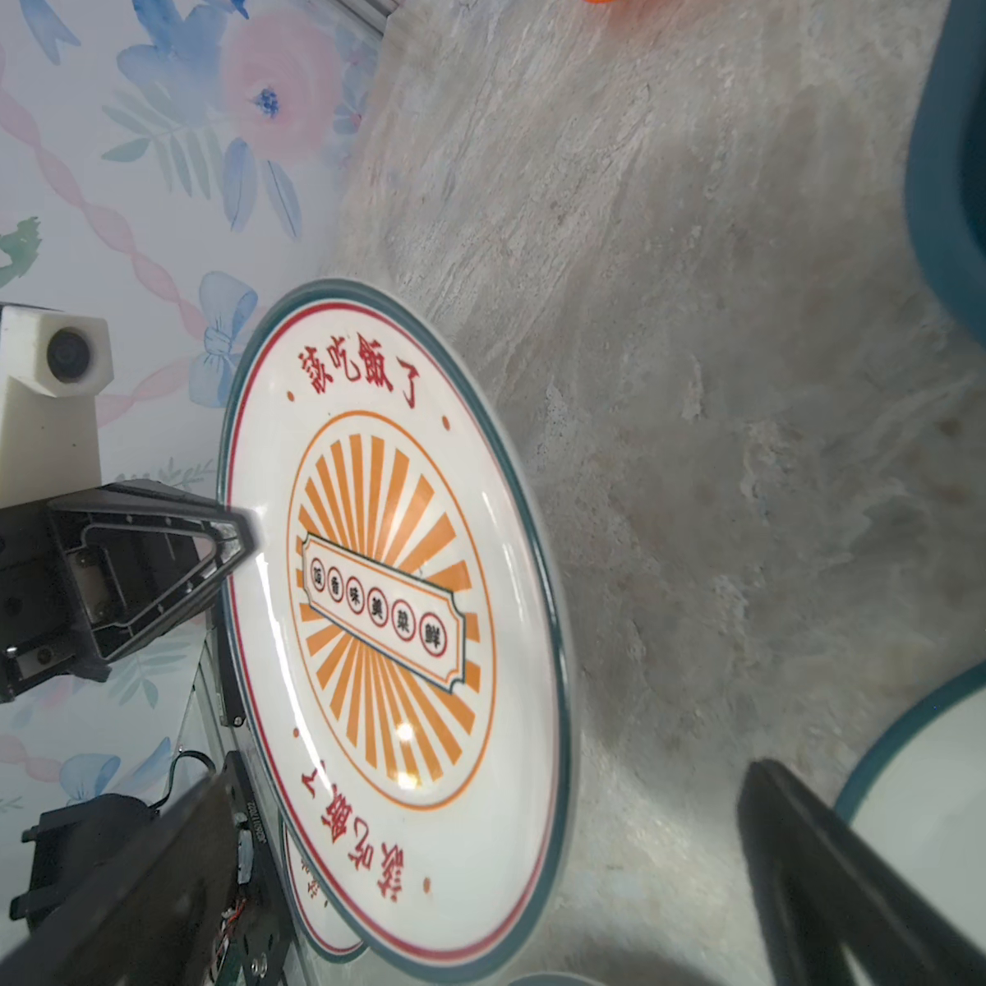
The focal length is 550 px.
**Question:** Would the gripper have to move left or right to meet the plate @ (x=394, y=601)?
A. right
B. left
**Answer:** B

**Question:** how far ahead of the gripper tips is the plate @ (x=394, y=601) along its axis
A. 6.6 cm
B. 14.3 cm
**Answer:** A

